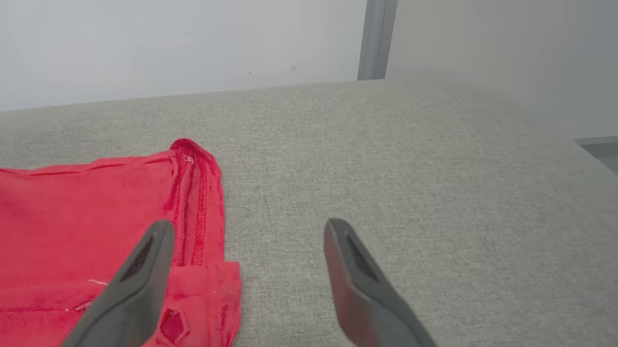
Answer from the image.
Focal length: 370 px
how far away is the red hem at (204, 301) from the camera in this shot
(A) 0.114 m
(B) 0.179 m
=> (B) 0.179 m
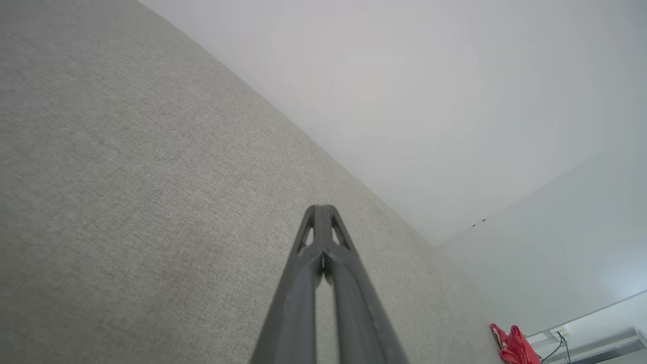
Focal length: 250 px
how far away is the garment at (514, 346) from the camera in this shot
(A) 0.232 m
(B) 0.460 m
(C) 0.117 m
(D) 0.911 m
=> (B) 0.460 m
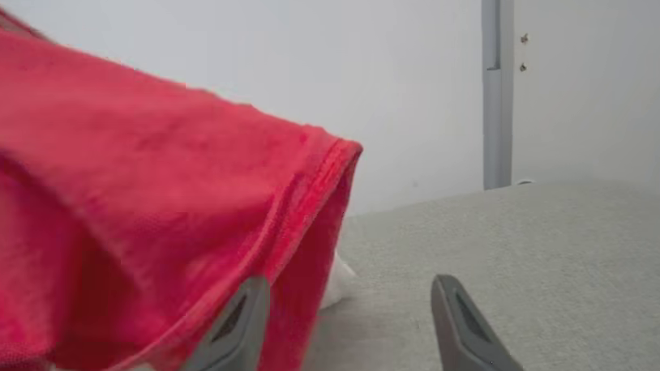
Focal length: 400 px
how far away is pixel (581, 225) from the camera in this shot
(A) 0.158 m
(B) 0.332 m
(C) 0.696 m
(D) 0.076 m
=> (B) 0.332 m
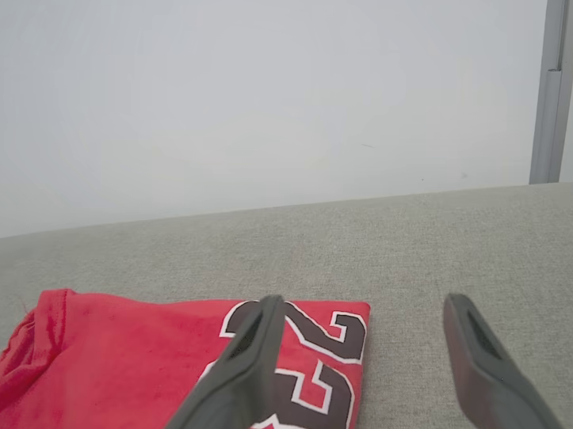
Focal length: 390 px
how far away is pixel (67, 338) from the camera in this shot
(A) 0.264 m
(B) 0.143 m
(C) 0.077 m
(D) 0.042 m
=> (A) 0.264 m
